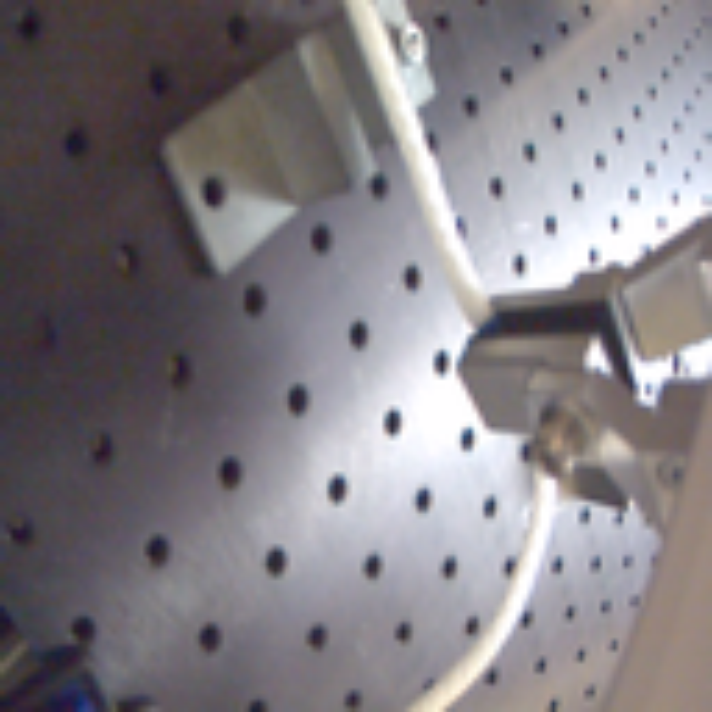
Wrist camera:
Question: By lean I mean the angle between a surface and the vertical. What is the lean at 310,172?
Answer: Approx. 2°.

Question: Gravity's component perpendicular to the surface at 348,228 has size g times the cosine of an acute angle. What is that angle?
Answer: Approx. 0°.

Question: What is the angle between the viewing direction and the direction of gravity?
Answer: Approx. 36°.

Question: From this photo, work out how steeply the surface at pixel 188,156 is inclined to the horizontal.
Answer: Approx. 1°.

